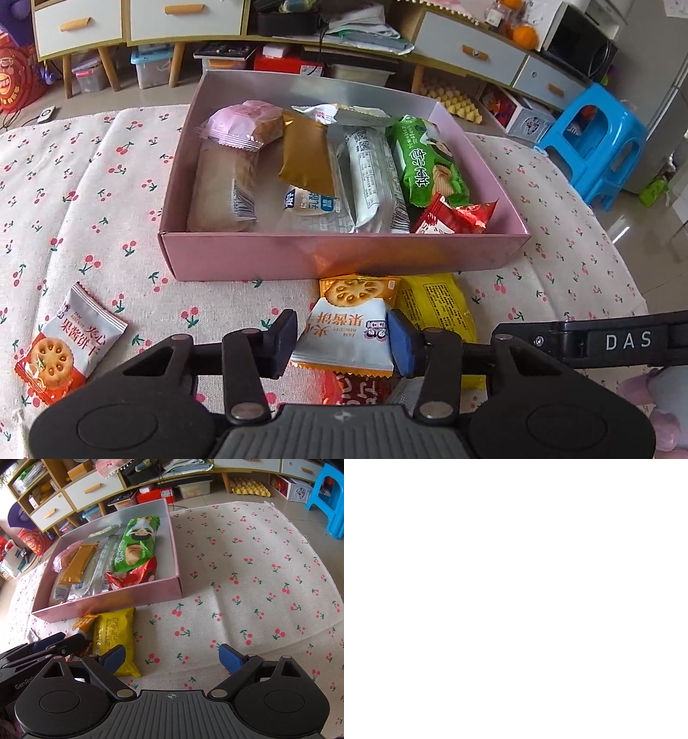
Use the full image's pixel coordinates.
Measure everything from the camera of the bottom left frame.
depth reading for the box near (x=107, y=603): 7.5 inches
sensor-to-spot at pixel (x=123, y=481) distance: 27.3 inches
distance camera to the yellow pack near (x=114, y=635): 6.7 inches
